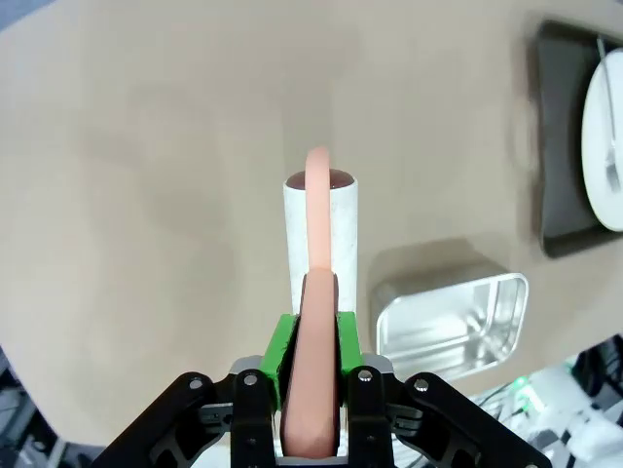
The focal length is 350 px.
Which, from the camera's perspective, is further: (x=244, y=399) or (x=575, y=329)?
(x=575, y=329)

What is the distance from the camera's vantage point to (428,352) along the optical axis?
0.41 m

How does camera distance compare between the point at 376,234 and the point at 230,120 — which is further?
the point at 376,234

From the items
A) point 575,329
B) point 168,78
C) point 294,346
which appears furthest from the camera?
point 575,329

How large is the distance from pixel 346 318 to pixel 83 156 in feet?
1.01

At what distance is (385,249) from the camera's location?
36.7cm

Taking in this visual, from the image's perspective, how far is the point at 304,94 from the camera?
305 millimetres

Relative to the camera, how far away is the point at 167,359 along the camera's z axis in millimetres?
380

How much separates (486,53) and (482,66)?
1.7 cm

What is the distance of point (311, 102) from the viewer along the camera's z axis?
1.011 ft

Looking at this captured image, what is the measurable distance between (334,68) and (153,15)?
181 mm

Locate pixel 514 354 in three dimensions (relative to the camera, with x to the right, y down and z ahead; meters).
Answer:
(0.310, 0.175, 0.457)

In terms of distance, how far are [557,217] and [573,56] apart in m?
0.21

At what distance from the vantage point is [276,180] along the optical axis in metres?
0.33

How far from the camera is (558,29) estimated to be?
0.28m

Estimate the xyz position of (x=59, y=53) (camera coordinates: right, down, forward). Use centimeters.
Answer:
(-25.1, -18.6, 25.4)

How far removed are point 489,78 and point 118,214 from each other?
0.41m

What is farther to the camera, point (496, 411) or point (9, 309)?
point (496, 411)

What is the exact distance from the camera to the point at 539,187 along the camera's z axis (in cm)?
36.7

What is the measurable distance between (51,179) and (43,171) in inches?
0.56

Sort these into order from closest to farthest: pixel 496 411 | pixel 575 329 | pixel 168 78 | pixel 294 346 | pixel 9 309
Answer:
pixel 294 346 → pixel 168 78 → pixel 9 309 → pixel 575 329 → pixel 496 411

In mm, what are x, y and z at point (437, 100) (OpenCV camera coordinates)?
(127, -138, 320)

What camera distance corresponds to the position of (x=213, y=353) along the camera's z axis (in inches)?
15.13
